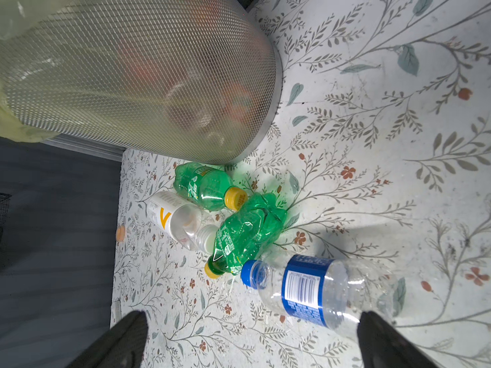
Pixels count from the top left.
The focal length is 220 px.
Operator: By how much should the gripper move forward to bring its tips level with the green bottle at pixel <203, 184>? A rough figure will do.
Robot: About 24 cm along the axis.
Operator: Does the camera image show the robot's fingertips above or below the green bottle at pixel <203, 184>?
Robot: The robot's fingertips appear below the green bottle at pixel <203, 184> in the camera image.
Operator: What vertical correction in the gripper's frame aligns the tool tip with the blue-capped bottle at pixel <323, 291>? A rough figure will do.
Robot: You'd move 6 cm down.
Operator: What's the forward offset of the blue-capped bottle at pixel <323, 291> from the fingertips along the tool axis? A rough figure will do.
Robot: I'd say 7 cm.
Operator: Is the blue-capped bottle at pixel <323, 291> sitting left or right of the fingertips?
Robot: right
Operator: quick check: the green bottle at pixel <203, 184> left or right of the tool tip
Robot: Hmm, left.
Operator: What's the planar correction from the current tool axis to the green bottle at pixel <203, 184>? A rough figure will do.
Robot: The gripper should go 7 cm left and 5 cm down.
